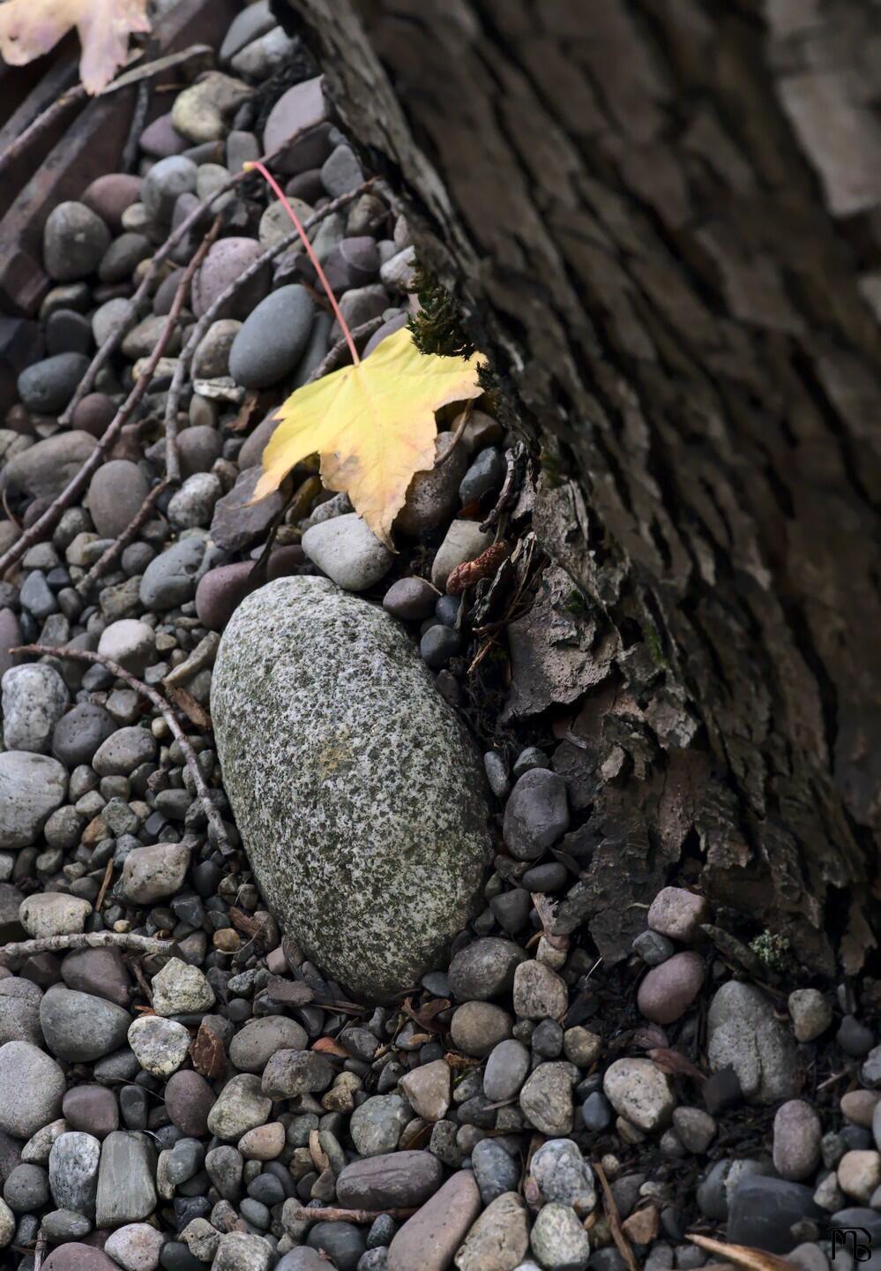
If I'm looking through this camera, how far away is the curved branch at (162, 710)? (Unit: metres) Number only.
0.991

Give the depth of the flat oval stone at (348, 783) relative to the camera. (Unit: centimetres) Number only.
85.3

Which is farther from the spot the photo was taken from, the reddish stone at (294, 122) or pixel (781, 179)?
reddish stone at (294, 122)

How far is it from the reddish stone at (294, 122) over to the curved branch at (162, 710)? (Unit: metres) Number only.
0.445

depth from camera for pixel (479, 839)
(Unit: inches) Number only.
33.8

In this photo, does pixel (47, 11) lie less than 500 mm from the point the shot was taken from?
No

